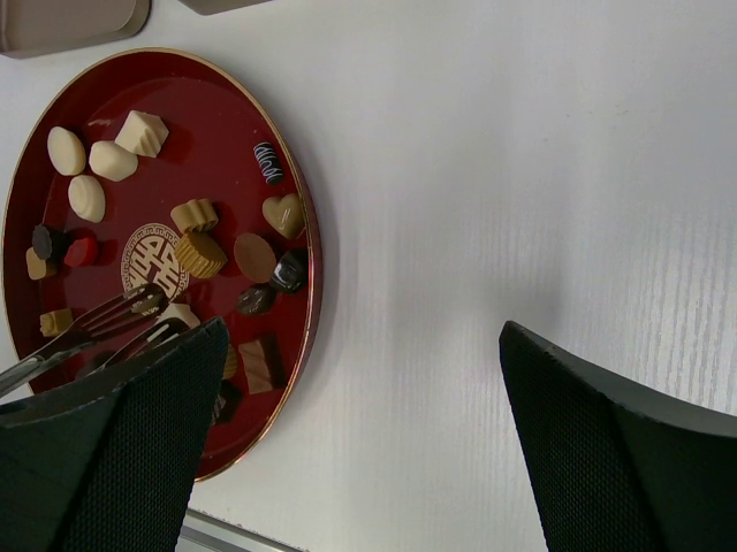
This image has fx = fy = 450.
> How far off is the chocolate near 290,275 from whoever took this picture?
10.2 in
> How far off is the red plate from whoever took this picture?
12.0 in
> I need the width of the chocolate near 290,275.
0.7 in
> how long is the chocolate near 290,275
1.1 in
